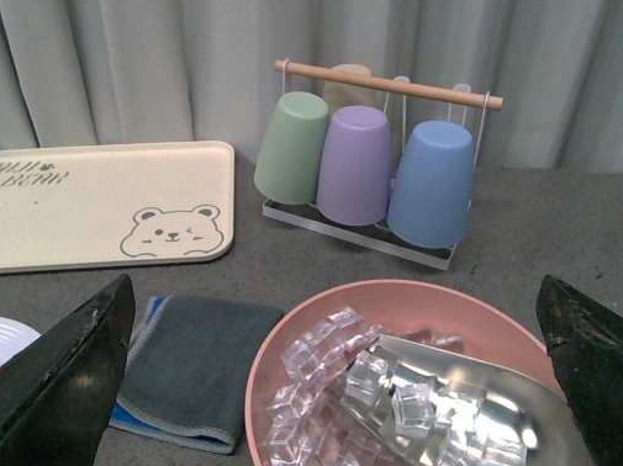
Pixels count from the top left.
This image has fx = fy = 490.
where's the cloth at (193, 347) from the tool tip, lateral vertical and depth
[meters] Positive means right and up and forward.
(-0.089, -0.271, 0.218)
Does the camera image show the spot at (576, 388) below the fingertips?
yes
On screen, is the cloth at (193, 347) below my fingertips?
yes
